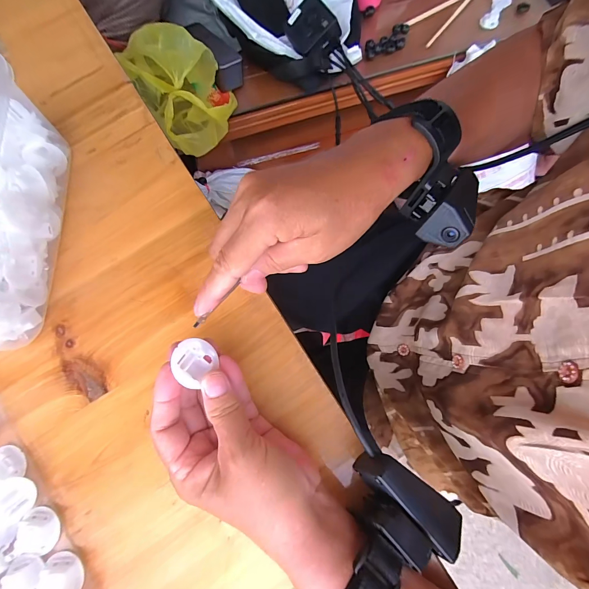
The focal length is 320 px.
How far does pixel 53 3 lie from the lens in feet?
1.223

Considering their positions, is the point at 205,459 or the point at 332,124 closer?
the point at 205,459

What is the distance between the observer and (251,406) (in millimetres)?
233

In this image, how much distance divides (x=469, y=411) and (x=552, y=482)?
0.062 metres

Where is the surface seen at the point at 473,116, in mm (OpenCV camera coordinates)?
(131, -131, 232)

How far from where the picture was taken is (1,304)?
244mm

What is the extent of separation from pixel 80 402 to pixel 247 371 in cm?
14.5

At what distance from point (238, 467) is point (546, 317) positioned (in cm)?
21.9

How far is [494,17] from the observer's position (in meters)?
0.602

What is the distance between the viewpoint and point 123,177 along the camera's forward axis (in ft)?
1.034

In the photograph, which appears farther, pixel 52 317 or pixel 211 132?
pixel 211 132

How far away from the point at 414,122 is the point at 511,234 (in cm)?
12.3

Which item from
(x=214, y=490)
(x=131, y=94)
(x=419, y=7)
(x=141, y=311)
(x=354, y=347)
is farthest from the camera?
(x=419, y=7)

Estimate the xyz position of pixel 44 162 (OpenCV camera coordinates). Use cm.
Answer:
(-23.2, -12.2, 29.3)

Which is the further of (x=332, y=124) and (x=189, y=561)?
(x=332, y=124)

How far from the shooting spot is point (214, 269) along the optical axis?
0.191 metres

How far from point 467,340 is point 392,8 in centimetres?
71.7

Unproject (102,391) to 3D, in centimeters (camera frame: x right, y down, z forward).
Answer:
(-16.2, 8.2, 26.7)

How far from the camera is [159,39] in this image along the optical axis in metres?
0.489

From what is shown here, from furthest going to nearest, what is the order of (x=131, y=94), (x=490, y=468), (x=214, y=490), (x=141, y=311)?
(x=131, y=94) > (x=141, y=311) > (x=490, y=468) > (x=214, y=490)

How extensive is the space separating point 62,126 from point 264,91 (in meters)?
0.377

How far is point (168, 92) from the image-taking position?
18.85 inches

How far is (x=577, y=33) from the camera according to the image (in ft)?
0.675
